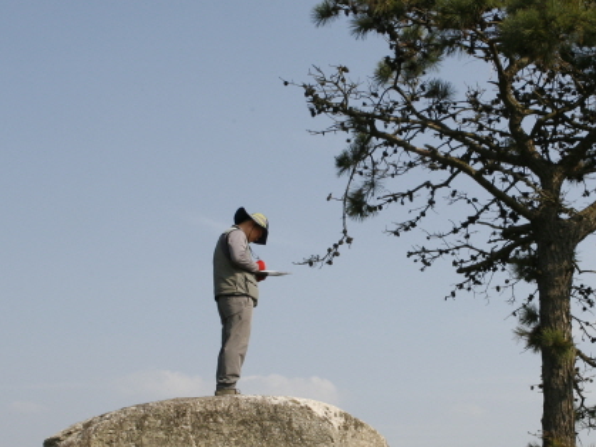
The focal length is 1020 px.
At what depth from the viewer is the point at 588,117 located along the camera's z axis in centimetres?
1127

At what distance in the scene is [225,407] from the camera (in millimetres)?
8521

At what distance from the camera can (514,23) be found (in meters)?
9.75

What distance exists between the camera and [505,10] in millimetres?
10371

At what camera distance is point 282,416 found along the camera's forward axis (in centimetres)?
849

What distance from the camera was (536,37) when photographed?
976 cm

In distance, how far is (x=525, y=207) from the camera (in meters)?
11.4

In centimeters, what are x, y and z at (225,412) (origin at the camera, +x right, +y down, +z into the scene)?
(-60, 158, 849)

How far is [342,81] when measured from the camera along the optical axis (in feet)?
38.0

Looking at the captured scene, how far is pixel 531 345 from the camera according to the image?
35.3ft
